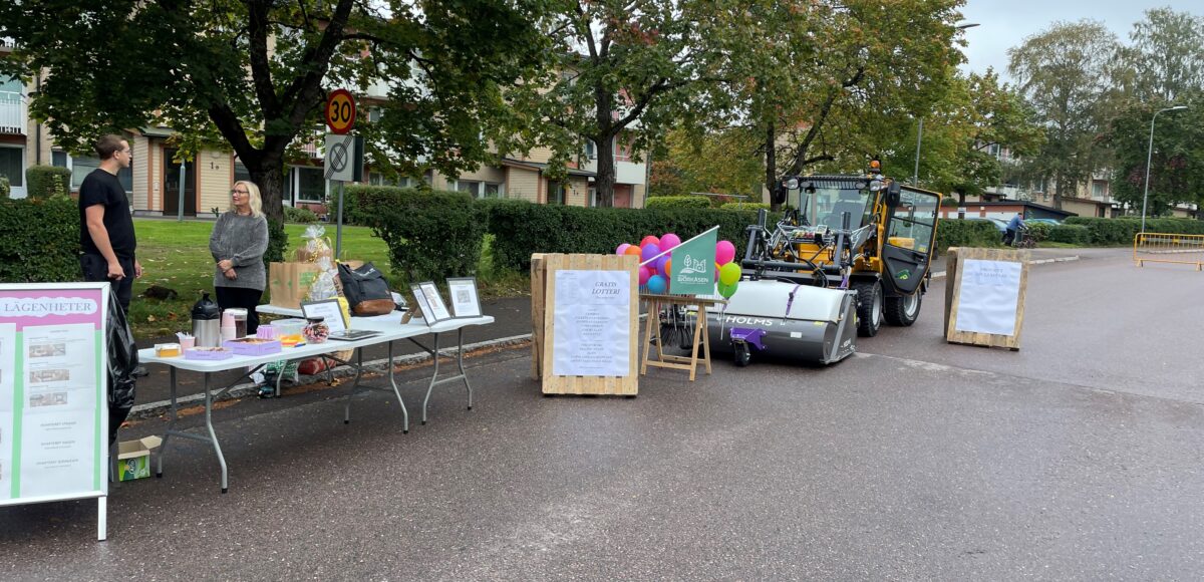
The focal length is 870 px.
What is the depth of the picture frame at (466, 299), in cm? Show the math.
Edges: (461, 277), (468, 317)
Actual size parallel to the image plane: about 33.4 cm
Size in the image = sqrt((468 - 461)^2 + (317 - 277)^2) = 41 px
Distance = focal length * actual size / size in the image = 870 * 33.4 / 41 = 708.7 cm
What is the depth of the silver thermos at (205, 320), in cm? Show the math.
Edges: (205, 292), (205, 347)
Actual size parallel to the image plane: about 32.2 cm
Size in the image = 347 - 292 = 55 px
Distance = focal length * actual size / size in the image = 870 * 32.2 / 55 = 509.3 cm
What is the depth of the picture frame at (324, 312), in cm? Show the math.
Edges: (304, 316), (350, 316)
Actual size parallel to the image plane: about 31.1 cm
Size in the image = 350 - 304 = 46 px
Distance = focal length * actual size / size in the image = 870 * 31.1 / 46 = 588.2 cm
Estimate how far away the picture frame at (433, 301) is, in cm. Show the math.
Edges: (421, 282), (439, 322)
Actual size parallel to the image plane: about 33.5 cm
Size in the image = sqrt((439 - 421)^2 + (322 - 282)^2) = 44 px
Distance = focal length * actual size / size in the image = 870 * 33.5 / 44 = 662.4 cm
